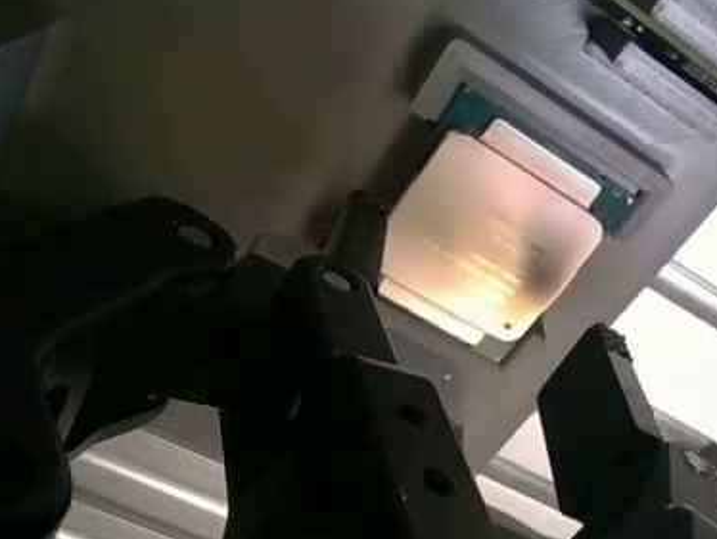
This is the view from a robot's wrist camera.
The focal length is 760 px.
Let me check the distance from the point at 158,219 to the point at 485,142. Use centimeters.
Taking depth into account, the point at 158,219 and the point at 485,142 are 7.3 cm apart.
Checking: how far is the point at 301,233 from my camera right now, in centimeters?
The camera sees the point at 301,233 at a depth of 18.5 cm.
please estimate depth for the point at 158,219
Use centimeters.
The estimated depth of the point at 158,219 from the camera is 11.2 cm.
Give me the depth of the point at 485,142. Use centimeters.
The distance between the lens and the point at 485,142 is 15.7 cm.
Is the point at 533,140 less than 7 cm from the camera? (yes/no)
No
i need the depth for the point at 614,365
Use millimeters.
The depth of the point at 614,365 is 135 mm.
